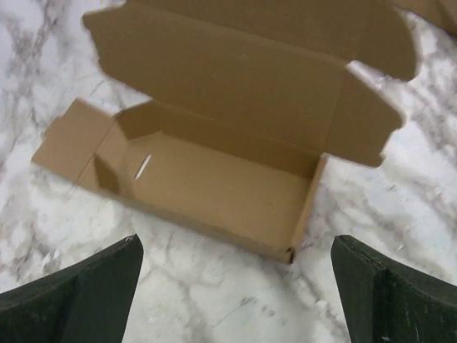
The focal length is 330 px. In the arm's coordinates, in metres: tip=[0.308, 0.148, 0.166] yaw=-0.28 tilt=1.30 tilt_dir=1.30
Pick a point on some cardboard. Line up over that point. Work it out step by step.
Cardboard: pixel (255, 95)
Spot straight below the gripper: (247, 293)
Gap right in the picture: about 0.011 m
Gap up in the picture: about 0.134 m
Picture right, in the arm's axes = (cos(yaw), sin(yaw)) = (cos(-0.28), sin(-0.28)) = (0.961, -0.276)
Picture up, in the arm's axes = (-sin(yaw), cos(yaw)) = (0.276, 0.961)
Move = gap right * picture right + gap up * picture up = 0.011 * (0.961, -0.276) + 0.134 * (0.276, 0.961) = (0.048, 0.126) m
Goal = tip + move = (0.308, 0.148) + (0.048, 0.126) = (0.356, 0.274) m
Length of the move = sqrt(0.048^2 + 0.126^2) = 0.135 m
Already lined up (within 0.02 m)? 0.135 >= 0.02, so no
